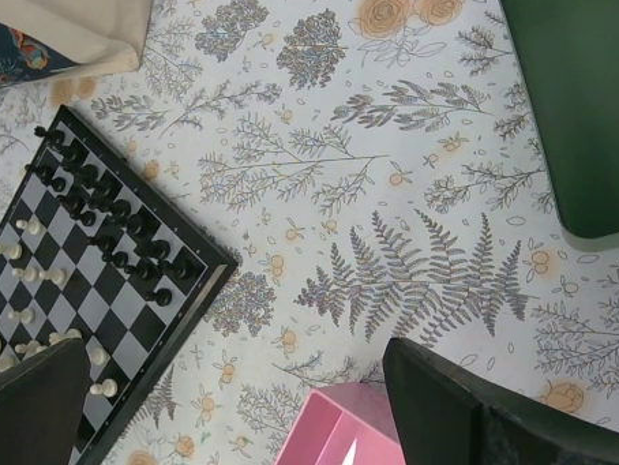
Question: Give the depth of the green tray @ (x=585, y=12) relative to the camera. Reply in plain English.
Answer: The distance from the camera to the green tray is 31 centimeters.

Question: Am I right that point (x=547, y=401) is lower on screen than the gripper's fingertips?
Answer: Yes.

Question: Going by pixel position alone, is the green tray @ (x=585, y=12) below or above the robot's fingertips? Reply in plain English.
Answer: The green tray @ (x=585, y=12) appears above the robot's fingertips in the camera image.

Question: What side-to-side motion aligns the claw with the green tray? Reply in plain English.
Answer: The left-right offset of the green tray with respect to the end effector is 21 centimeters right.

